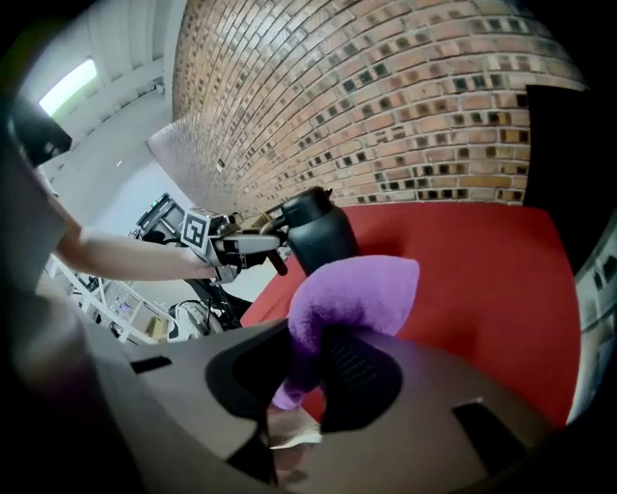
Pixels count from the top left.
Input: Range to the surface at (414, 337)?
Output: 0.185 m
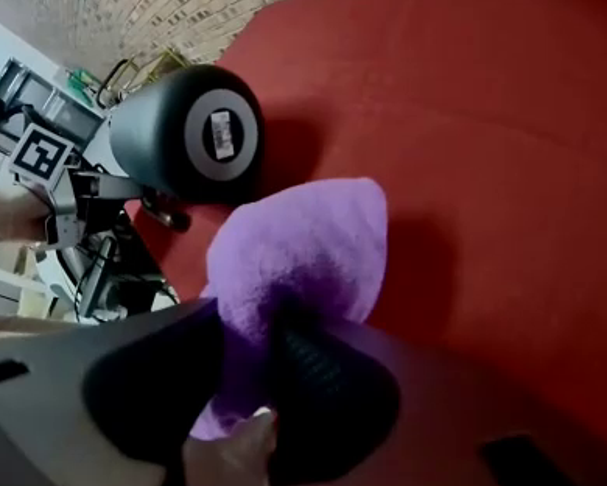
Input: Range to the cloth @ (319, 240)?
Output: 0.108 m
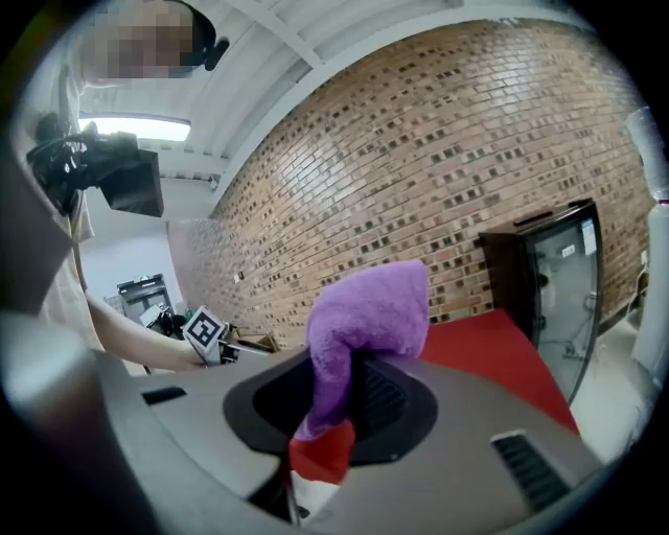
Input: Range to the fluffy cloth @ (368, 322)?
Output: 0.089 m
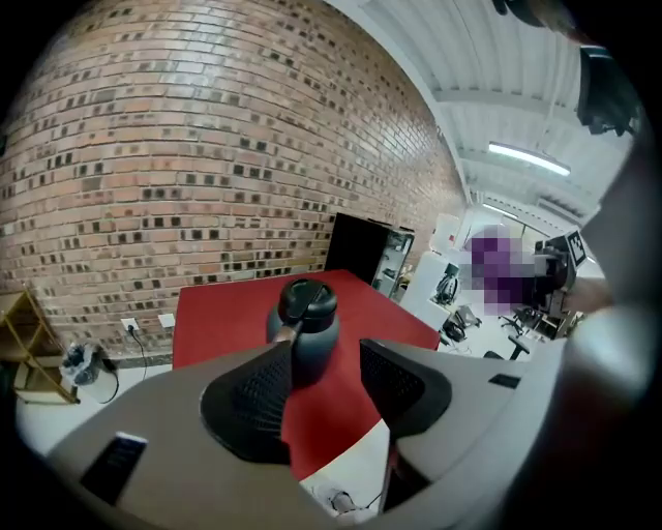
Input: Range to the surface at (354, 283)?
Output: 0.776 m
